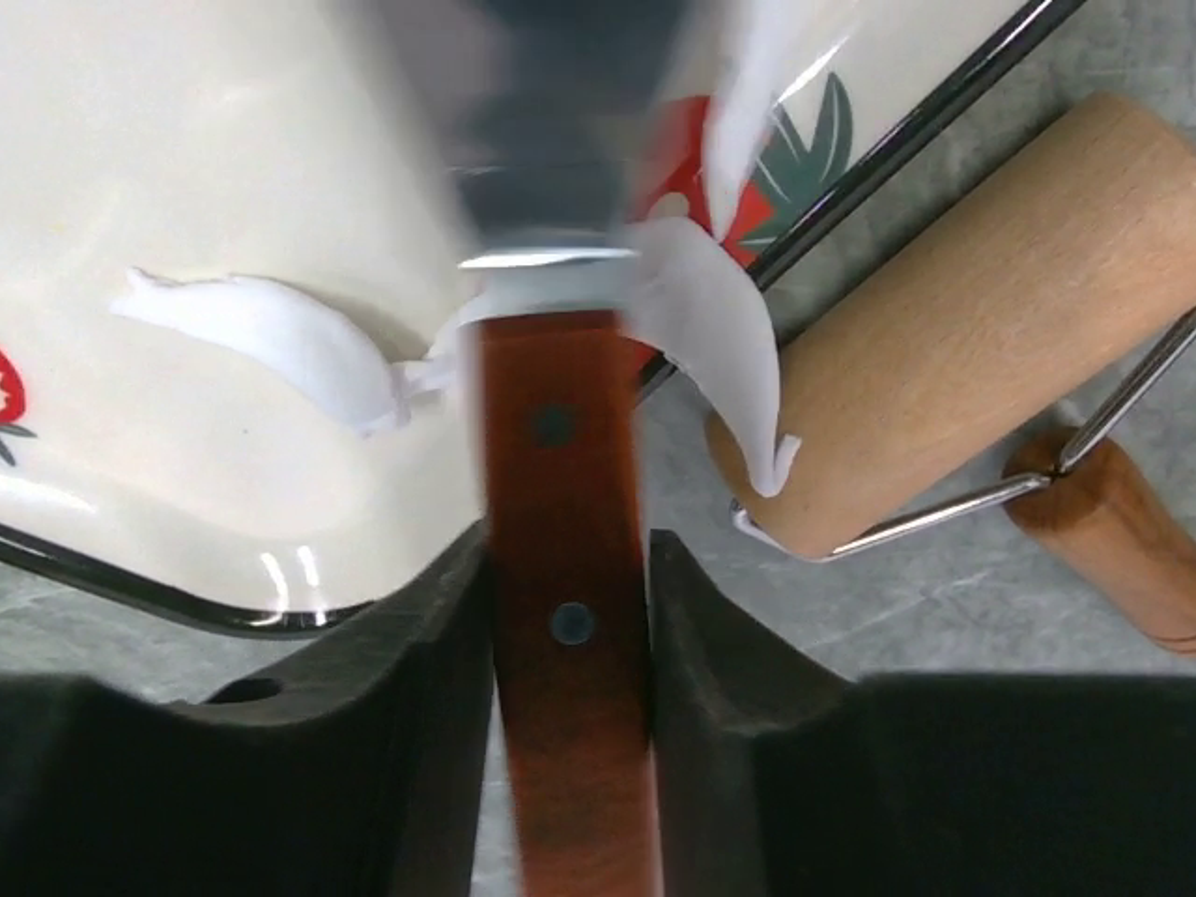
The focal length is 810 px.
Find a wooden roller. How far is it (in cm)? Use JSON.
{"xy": [1094, 238], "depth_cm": 13.0}
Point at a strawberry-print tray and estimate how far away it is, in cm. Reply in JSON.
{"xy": [43, 150], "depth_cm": 13.2}
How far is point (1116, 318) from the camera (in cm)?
13.5
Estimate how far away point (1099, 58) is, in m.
0.144
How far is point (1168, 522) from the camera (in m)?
0.195
